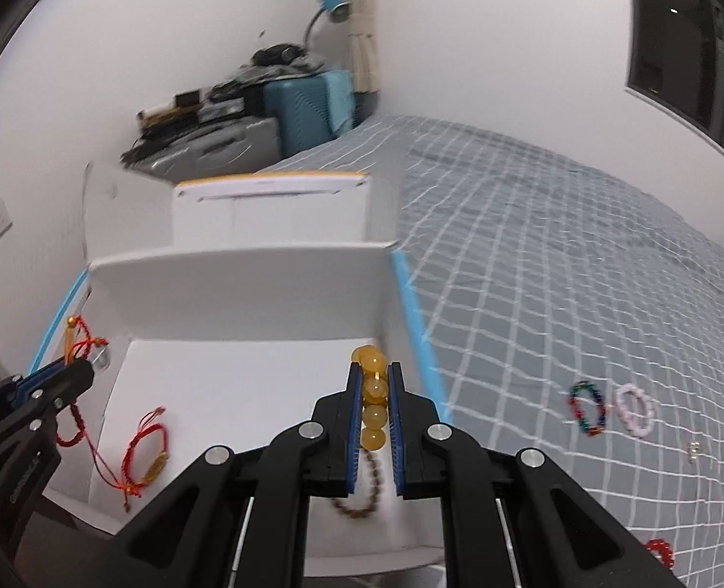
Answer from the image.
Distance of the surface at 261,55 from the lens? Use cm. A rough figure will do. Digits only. 74
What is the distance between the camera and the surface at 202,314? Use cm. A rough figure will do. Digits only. 29
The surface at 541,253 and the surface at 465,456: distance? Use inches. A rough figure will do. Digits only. 22
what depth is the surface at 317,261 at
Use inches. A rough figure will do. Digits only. 10
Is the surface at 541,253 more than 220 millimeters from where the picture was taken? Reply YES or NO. YES.
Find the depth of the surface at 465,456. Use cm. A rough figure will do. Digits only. 6
